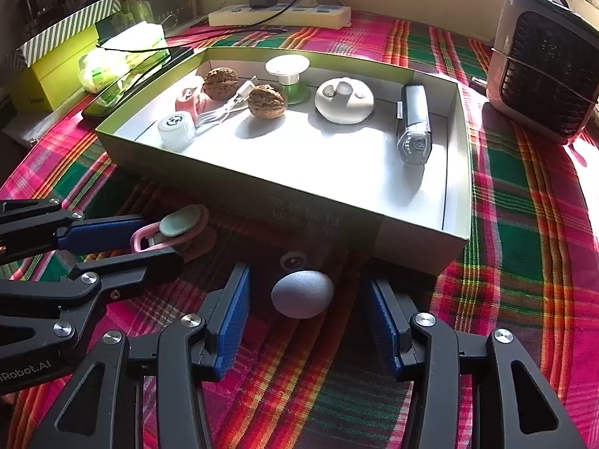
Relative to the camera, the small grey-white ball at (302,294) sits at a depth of 10.0 cm.
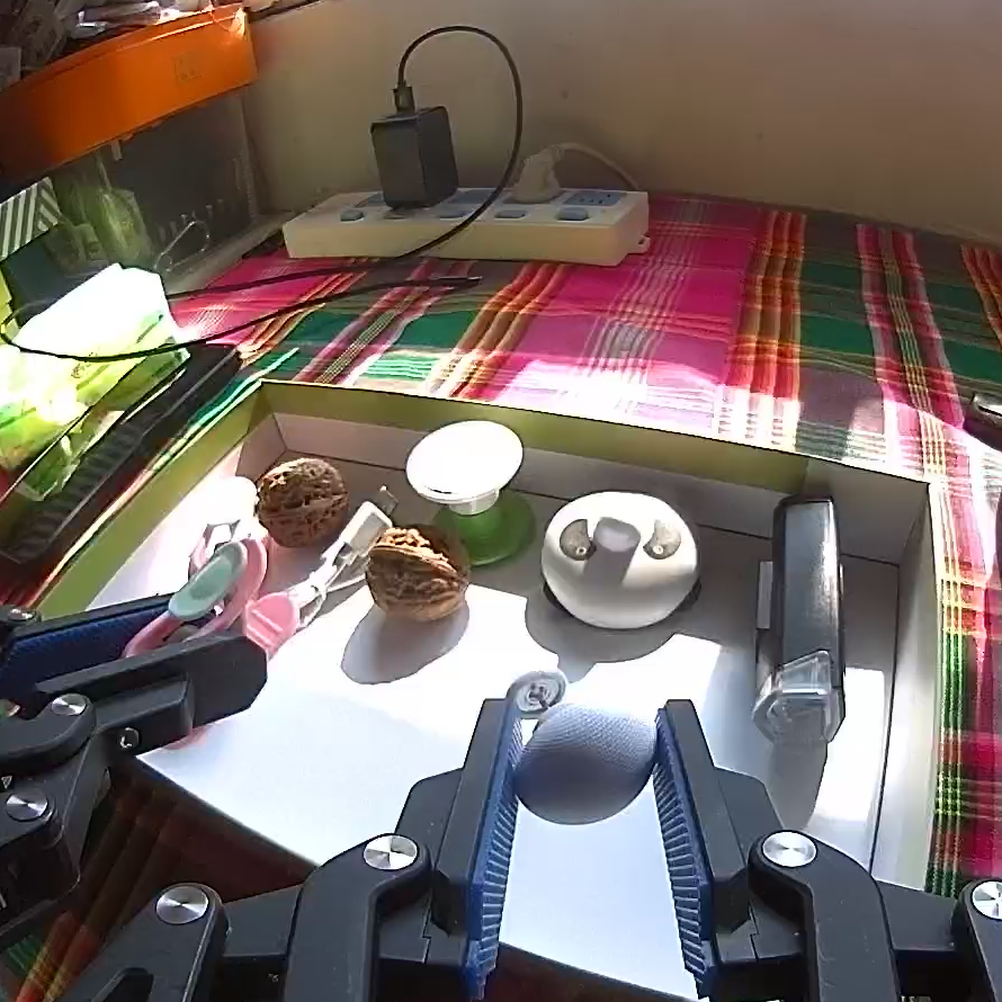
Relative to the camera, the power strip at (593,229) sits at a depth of 36.4 cm.
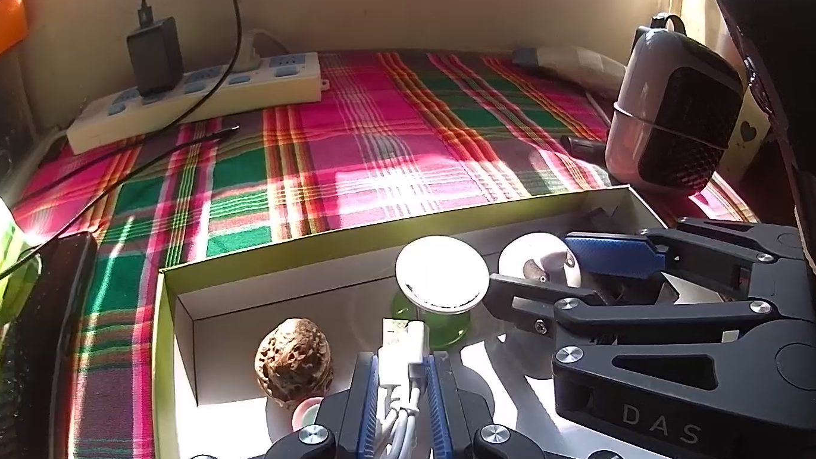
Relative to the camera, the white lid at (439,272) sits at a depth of 13.2 cm.
